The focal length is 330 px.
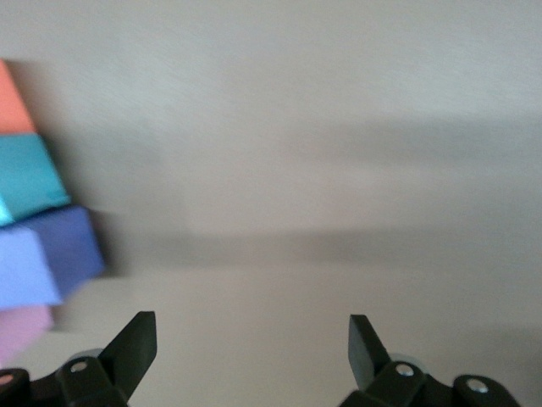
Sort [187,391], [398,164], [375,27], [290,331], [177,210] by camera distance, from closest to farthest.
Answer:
1. [375,27]
2. [398,164]
3. [177,210]
4. [290,331]
5. [187,391]

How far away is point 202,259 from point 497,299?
0.26 meters

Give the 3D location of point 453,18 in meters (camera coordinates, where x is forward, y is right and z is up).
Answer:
(0.231, 0.128, 0.134)

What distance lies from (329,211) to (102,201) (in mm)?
195

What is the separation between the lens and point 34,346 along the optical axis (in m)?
0.33

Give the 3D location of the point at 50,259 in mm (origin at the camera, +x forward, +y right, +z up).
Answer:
(244, -167, -39)

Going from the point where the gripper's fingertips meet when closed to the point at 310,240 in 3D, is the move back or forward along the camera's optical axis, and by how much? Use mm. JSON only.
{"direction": "forward", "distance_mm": 117}

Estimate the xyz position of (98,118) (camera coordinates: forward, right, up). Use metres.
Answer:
(0.264, -0.142, 0.072)

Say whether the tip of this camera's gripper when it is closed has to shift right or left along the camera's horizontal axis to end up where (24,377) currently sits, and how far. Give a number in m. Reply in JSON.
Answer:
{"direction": "left", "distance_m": 0.065}

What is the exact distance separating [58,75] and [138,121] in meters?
0.07

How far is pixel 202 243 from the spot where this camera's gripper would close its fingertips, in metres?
0.14

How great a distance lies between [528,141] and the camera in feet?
0.82

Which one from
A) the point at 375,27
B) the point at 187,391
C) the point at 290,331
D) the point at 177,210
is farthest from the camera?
the point at 187,391

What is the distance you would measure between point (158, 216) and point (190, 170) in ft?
0.17

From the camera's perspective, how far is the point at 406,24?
233 millimetres

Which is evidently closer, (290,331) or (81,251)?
(81,251)

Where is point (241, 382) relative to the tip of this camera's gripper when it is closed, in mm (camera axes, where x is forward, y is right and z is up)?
(161, -21, -113)

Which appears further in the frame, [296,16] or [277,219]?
[277,219]

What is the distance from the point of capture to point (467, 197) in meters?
0.26

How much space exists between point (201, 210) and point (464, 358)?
0.28 m

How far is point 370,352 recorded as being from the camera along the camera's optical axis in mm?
117

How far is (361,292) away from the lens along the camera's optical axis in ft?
0.96

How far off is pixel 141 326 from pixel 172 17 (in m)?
0.22

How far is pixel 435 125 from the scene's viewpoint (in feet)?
0.82

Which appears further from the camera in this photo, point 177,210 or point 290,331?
point 290,331

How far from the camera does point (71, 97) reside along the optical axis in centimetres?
26.1

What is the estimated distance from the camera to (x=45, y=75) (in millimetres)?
257
